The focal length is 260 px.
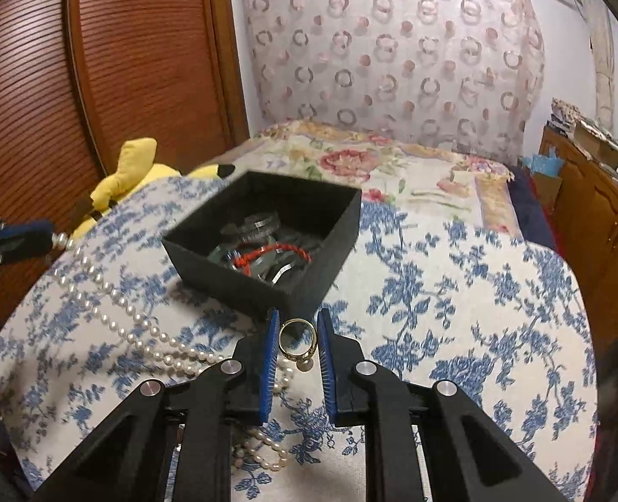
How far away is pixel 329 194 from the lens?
0.790 feet

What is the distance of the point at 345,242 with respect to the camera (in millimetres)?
222

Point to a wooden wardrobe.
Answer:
[85,70]

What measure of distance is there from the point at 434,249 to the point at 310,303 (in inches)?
5.71

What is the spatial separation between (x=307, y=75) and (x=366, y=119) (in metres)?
0.583

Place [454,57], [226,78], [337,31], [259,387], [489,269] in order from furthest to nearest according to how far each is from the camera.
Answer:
1. [337,31]
2. [454,57]
3. [226,78]
4. [489,269]
5. [259,387]

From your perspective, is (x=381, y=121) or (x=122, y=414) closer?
(x=122, y=414)

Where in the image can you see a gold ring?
(296, 340)

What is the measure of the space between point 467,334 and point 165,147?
114.9cm

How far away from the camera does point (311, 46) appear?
1.562m

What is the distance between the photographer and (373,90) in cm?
166.2

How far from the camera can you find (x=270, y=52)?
66.54 inches

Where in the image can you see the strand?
[130,309]

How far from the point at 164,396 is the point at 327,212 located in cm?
21.4

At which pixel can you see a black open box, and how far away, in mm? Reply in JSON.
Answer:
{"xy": [257, 280], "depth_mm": 154}

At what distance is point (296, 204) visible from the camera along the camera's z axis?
0.865 feet

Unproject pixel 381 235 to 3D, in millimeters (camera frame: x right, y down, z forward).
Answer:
(75, -16, 266)

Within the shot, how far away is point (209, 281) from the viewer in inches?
7.62

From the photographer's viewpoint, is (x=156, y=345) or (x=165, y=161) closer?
(x=156, y=345)

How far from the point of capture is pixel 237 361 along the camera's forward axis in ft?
0.261

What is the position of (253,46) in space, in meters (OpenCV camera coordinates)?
(-0.442, -1.710, 1.678)
